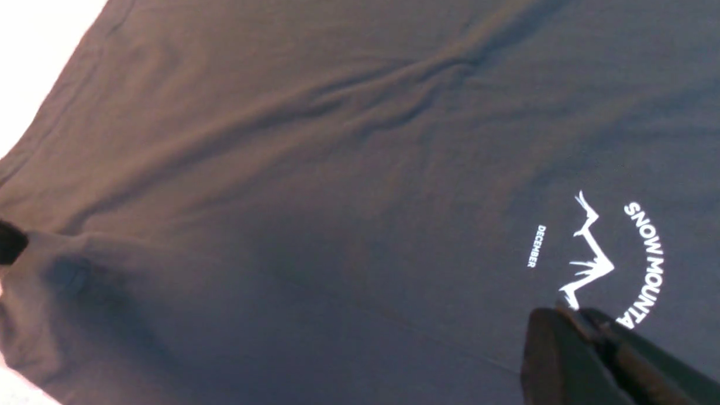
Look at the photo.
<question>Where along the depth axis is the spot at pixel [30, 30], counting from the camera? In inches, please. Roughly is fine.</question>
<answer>20 inches</answer>
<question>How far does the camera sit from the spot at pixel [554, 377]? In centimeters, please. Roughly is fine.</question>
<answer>9 centimeters</answer>
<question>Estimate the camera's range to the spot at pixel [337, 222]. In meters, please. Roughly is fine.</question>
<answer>0.37 meters</answer>
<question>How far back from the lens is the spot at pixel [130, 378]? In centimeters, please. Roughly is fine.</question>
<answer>35 centimeters</answer>
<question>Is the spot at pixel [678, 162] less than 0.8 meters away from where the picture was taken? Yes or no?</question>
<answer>yes</answer>
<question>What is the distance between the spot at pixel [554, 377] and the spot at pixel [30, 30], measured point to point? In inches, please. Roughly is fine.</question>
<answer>22 inches</answer>
